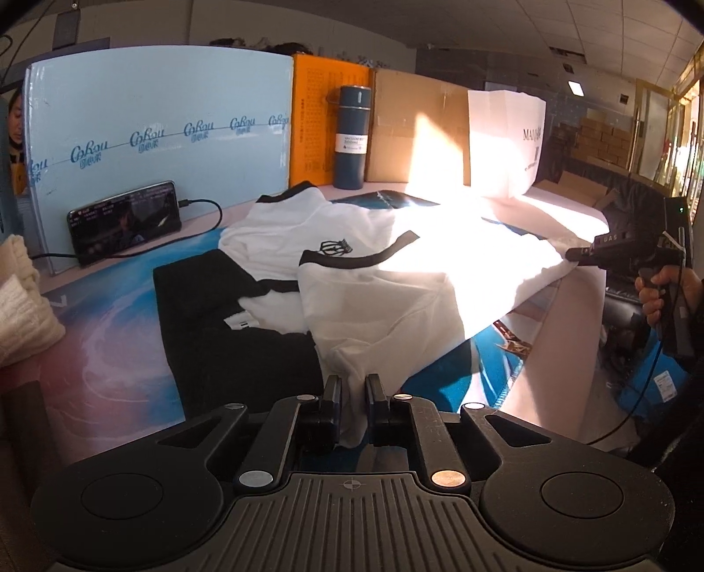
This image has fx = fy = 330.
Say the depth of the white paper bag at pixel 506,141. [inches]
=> 24.3 in.
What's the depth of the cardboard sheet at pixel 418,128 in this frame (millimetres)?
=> 700 mm.
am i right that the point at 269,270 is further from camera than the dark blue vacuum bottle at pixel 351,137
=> No.
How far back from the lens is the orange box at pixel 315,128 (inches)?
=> 23.4 in.
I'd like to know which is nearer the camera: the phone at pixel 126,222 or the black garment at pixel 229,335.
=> The black garment.
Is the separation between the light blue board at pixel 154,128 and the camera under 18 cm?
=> No.
